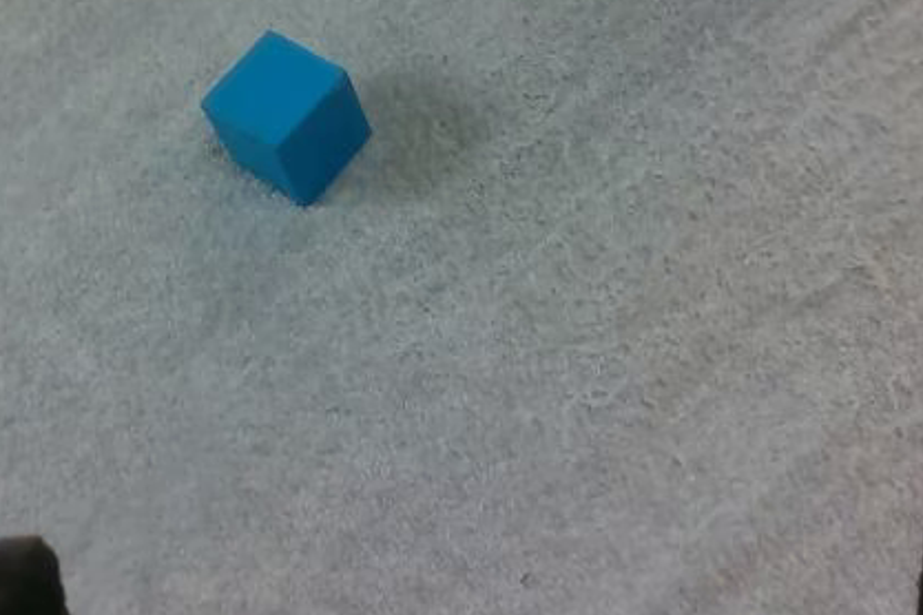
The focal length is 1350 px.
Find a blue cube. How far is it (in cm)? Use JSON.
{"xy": [286, 113], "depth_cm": 47.4}
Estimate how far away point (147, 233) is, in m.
0.507
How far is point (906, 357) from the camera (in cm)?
42.1
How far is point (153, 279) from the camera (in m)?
0.495
